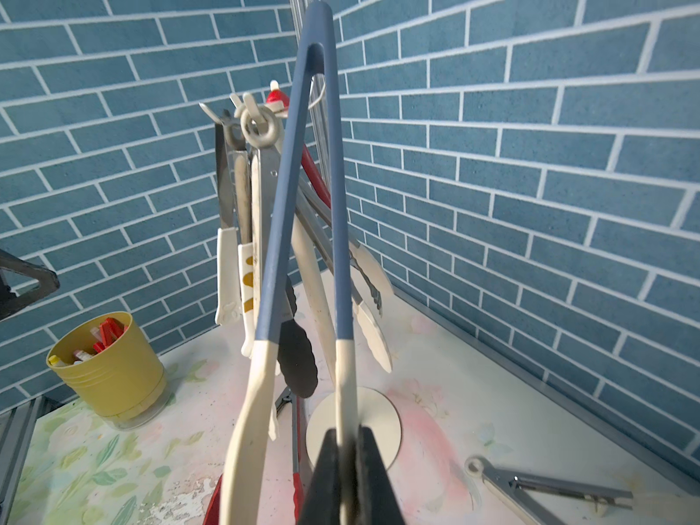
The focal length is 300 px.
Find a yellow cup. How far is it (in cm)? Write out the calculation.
Location: (120, 383)
Opposite edges: (80, 325), (142, 422)
Apparent span = sqrt((142 - 80)^2 + (422 - 325)^2) = 115 px
True span ≈ 18.6 cm
Depth = focal length * true span / apparent span = 300 * 18.6 / 115 = 48.5 cm
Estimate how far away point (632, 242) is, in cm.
31.7
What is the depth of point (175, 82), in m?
0.545
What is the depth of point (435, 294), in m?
0.632
